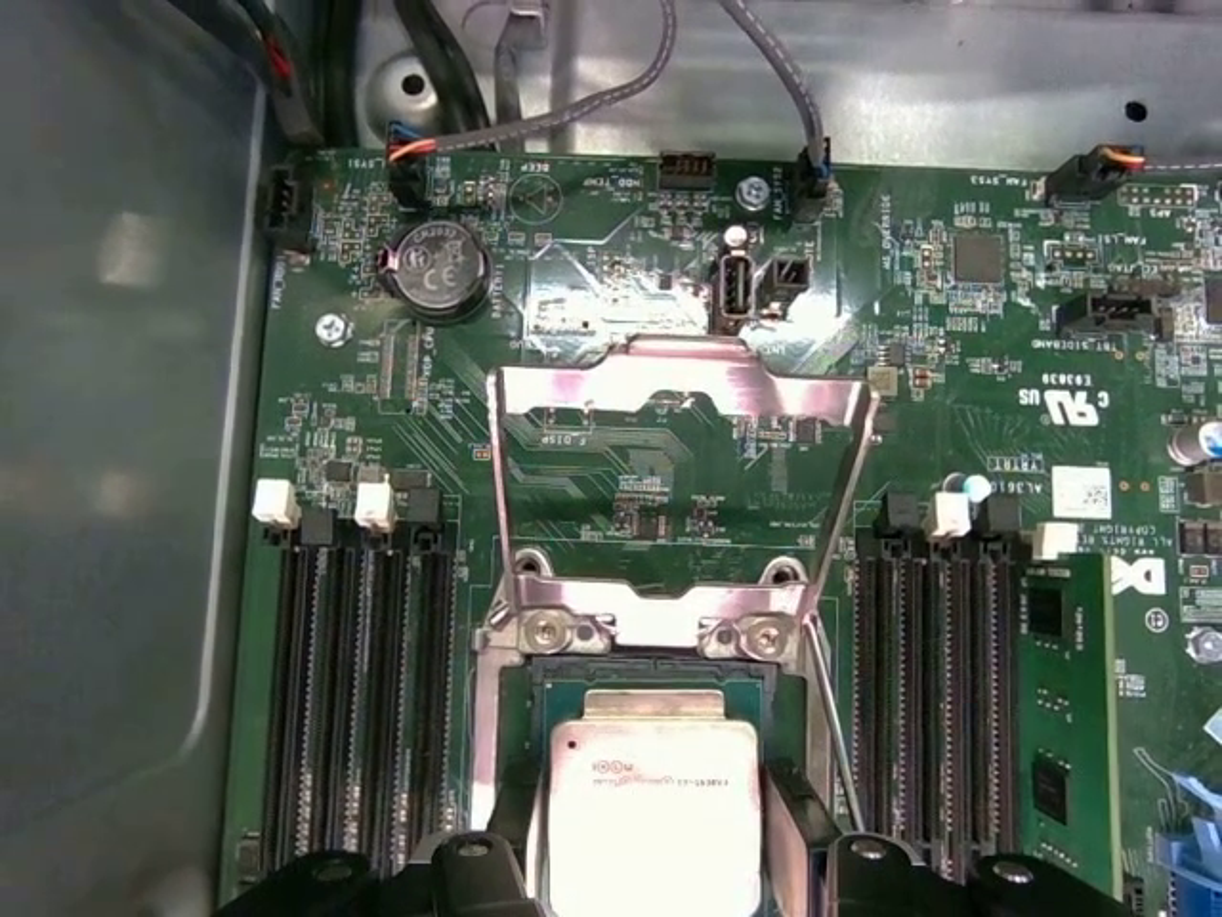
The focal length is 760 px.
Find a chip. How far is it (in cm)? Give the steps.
Location: (978, 253)
Opposite edges: (953, 258), (1003, 258)
Size in pixels = 1003 - 953 = 50 px
Actual size ~ 1.1 cm
Depth = focal length * actual size / size in pixels = 760 * 1.1 / 50 = 16.7 cm
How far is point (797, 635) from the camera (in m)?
0.159
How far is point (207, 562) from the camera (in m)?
0.155
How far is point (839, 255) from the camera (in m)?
0.172
